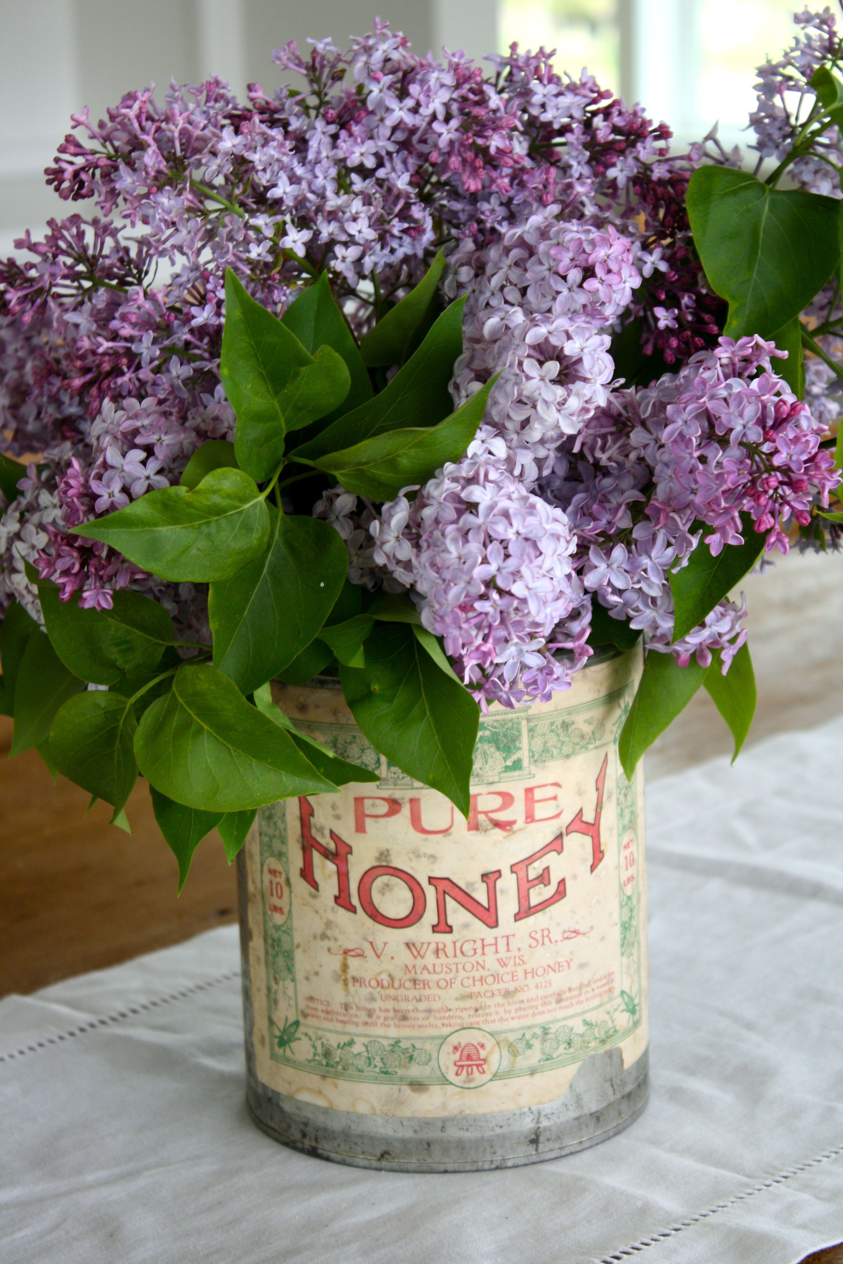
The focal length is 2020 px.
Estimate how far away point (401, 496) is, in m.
0.72
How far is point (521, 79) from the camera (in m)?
0.83
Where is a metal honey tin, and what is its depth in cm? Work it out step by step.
Pixel: (451, 944)
Endpoints: (353, 1161), (603, 660)
Apparent size = √((603 - 353)² + (1161 - 660)²) = 560 px
Physical size ≈ 23.7 cm
Depth = focal length · physical size / apparent size = 2020 · 23.7 / 560 = 85.5 cm
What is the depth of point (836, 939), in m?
1.11
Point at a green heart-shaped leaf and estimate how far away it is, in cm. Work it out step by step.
Pixel: (271, 379)
Endpoints: (230, 270), (273, 473)
Apparent size = √((273 - 230)² + (473 - 270)²) = 208 px
Physical size ≈ 7.5 cm
Depth = focal length · physical size / apparent size = 2020 · 7.5 / 208 = 72.8 cm
